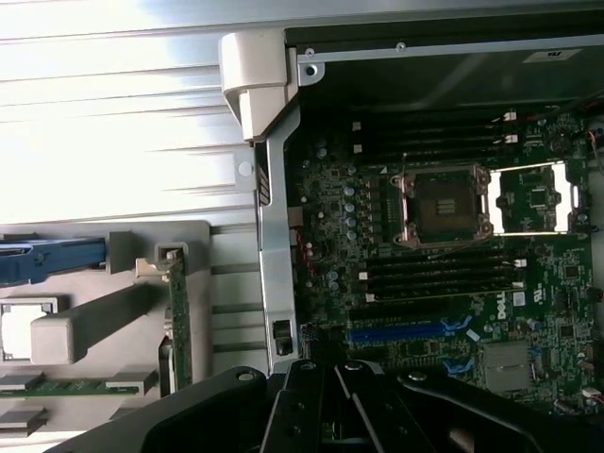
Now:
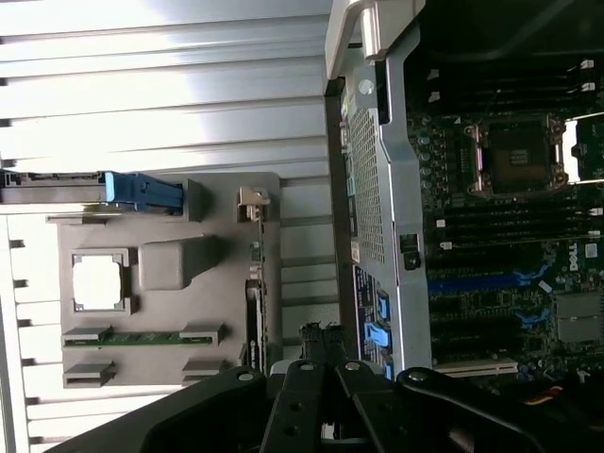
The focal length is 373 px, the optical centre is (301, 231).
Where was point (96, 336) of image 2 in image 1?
[23, 386]
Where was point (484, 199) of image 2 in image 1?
[411, 249]
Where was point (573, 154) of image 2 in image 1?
[498, 205]
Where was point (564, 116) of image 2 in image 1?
[490, 166]
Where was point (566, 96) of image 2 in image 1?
[493, 146]
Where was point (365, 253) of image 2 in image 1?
hidden
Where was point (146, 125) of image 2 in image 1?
[78, 173]
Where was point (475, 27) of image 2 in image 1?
[385, 88]
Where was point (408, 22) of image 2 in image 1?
[280, 109]
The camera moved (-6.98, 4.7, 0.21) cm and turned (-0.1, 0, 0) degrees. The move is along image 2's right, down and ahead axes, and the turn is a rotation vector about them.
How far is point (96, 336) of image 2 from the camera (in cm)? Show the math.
Same point in image 1: (23, 386)
Lens distortion: small
Without the rotation = (23, 386) rotated by (0.1, 0, 0) degrees = (23, 385)
Disparity in x = 23 - 96 = -73 px
Pixels from centre = 23 - 301 = -278 px
Depth = (focal length * move right - pixels from centre * move ahead) / disparity = (373 * (-6.98) - (-278) * 0.21) / (-73) = (-2603.54 - (-58.38)) / (-73) = -2545.16 / (-73) = 34.9 cm
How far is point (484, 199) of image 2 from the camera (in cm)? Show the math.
Same point in image 1: (411, 249)
Lens distortion: small
Without the rotation = (411, 249) rotated by (0.1, 0, 0) degrees = (411, 248)
Disparity in x = 411 - 484 = -73 px
Pixels from centre = 411 - 301 = 110 px
Depth = (focal length * move right - pixels from centre * move ahead) / disparity = (373 * (-6.98) - 110 * 0.21) / (-73) = (-2603.54 - 23.1) / (-73) = -2626.64 / (-73) = 36.0 cm
